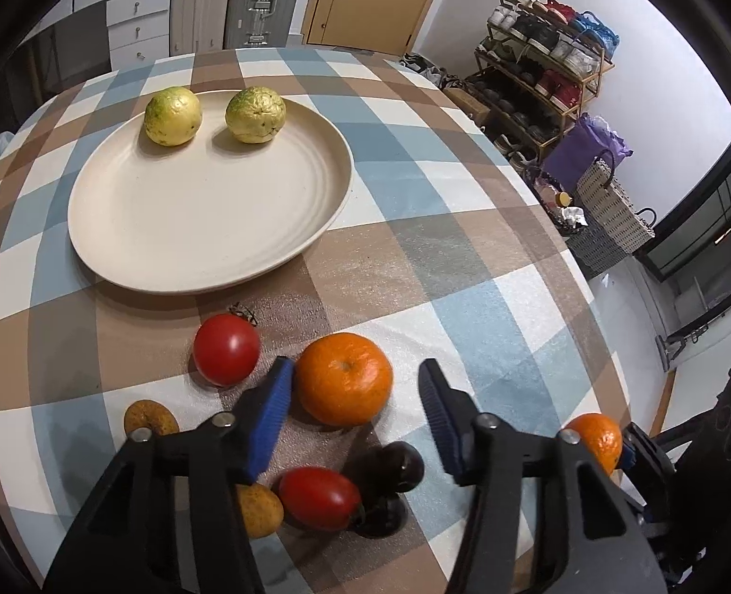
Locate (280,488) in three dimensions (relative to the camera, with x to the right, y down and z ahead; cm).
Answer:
(-3.4, 8.0, 9.8)

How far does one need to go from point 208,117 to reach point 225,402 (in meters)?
0.23

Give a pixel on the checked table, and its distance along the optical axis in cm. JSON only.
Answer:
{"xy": [481, 285], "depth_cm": 20.0}

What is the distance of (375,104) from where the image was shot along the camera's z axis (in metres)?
0.29

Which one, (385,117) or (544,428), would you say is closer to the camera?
(544,428)

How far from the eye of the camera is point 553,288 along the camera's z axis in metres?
0.23

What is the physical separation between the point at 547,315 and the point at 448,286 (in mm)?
103

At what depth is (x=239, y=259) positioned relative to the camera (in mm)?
149

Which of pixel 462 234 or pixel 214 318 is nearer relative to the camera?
pixel 214 318

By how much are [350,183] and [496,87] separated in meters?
1.74

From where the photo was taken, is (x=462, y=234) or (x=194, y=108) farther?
(x=462, y=234)

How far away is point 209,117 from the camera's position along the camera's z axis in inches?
7.44

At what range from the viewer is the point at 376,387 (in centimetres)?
11.4

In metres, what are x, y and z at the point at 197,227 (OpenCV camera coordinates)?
(-0.100, -0.041, 0.149)

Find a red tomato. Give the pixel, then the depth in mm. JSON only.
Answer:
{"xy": [227, 349], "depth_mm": 107}

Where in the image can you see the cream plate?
[316, 227]

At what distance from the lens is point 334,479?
0.332 feet

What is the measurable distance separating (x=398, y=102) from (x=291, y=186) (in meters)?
0.23

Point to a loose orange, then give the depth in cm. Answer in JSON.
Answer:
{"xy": [342, 378], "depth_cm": 10.9}

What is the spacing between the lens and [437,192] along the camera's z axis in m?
0.23

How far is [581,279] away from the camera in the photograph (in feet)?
0.85
